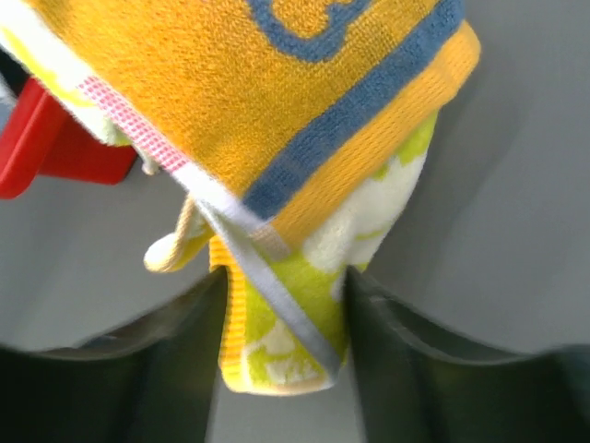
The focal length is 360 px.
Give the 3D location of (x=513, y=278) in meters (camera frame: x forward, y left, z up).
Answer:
(0.152, -0.093, -0.023)

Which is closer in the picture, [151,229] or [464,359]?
[464,359]

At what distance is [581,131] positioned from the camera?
5.84 inches

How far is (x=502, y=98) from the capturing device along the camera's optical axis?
159 millimetres

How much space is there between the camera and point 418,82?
4.11 inches

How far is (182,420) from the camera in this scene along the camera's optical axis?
80mm

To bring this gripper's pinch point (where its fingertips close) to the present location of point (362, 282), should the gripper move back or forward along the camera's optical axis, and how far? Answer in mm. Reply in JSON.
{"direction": "back", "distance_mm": 28}

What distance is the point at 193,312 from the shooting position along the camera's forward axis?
0.308 feet

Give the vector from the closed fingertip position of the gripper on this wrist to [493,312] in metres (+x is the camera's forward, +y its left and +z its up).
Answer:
(0.004, -0.089, -0.017)

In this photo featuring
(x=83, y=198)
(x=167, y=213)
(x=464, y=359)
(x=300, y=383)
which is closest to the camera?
(x=464, y=359)

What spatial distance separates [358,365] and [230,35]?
0.100 meters

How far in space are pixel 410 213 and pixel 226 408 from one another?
0.451ft

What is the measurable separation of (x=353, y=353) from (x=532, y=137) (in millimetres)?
120

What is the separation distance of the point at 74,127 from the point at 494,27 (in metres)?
0.198

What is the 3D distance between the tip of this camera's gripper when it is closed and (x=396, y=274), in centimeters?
5.4

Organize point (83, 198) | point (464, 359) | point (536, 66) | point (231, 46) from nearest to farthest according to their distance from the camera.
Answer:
1. point (464, 359)
2. point (231, 46)
3. point (536, 66)
4. point (83, 198)

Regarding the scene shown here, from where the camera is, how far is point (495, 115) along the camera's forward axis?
15.9 cm

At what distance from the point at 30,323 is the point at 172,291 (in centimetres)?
11.7

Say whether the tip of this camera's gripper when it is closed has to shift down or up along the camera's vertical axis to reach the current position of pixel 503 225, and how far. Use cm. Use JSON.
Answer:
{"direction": "up", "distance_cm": 2.0}

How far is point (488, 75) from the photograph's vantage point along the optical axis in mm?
162

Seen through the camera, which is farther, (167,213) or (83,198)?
(83,198)

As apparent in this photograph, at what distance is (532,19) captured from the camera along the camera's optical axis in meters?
0.158

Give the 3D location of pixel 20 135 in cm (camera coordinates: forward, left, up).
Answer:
(14.4, 11.0, 3.6)

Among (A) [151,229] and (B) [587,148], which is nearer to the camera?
(B) [587,148]

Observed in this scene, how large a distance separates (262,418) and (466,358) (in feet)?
0.487

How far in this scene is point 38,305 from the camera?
0.239 metres

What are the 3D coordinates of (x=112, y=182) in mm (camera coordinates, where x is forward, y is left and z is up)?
(213, 109, 25)
